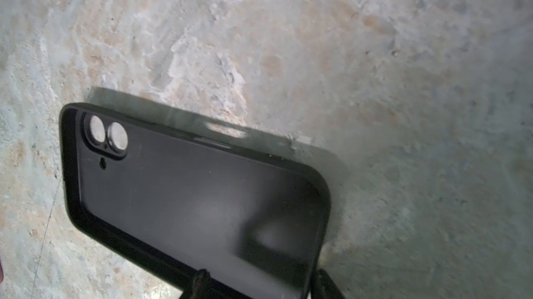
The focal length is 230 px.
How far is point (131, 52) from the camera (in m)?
0.118
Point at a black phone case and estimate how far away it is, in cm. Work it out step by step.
Location: (188, 202)
Endpoints: (162, 278), (202, 137)
Span in pixels = sqrt((202 - 162)^2 + (278 - 137)^2) = 147 px
Physical span: about 7.5 cm
Depth = focal length * physical span / span in pixels = 230 * 7.5 / 147 = 11.7 cm
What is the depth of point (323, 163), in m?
0.090
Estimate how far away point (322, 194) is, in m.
0.088
